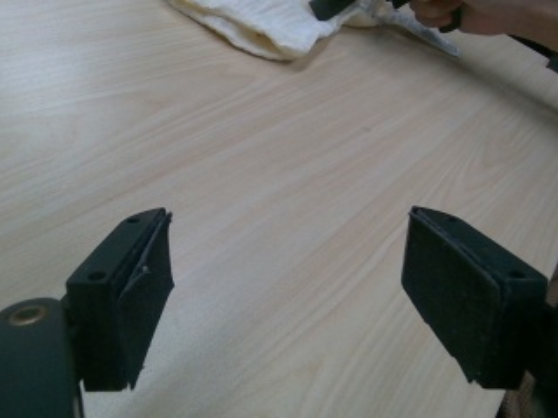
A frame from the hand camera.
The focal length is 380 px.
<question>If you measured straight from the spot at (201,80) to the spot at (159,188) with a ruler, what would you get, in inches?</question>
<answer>4.2 in.</answer>
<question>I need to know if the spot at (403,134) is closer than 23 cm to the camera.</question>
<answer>No.</answer>
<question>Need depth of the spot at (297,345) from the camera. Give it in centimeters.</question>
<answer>16.9 cm.</answer>
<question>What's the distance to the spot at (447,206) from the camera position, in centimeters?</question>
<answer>26.1 cm.</answer>
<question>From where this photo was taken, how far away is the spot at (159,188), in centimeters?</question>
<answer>19.7 cm.</answer>
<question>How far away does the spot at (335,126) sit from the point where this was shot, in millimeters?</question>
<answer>280 mm.</answer>
